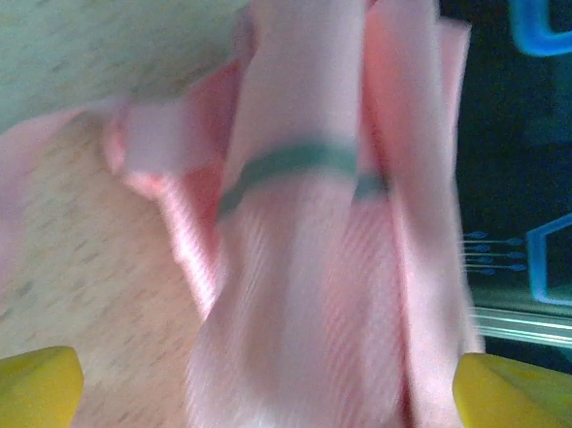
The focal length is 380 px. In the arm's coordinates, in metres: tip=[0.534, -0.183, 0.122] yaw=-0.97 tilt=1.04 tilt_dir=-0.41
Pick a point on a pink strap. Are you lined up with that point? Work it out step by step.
Pink strap: at (299, 290)
Going straight down, the gripper lands at: (57, 316)
Gap right in the picture ≈ 0.017 m
Gap up in the picture ≈ 0.019 m
Picture right, in the arm's axes = (cos(yaw), sin(yaw)) = (cos(-0.97), sin(-0.97)) = (0.565, -0.825)
Picture up, in the arm's axes = (-sin(yaw), cos(yaw)) = (0.825, 0.565)
Move = gap right × picture right + gap up × picture up = 0.017 × (0.565, -0.825) + 0.019 × (0.825, 0.565) = (0.025, -0.003) m
Goal = tip + move = (0.534, -0.183) + (0.025, -0.003) = (0.559, -0.186) m
Distance to move = √(0.025² + (-0.003)²) = 0.025 m
Lined up (within 0.02 m)? 0.025 ≥ 0.02, so no
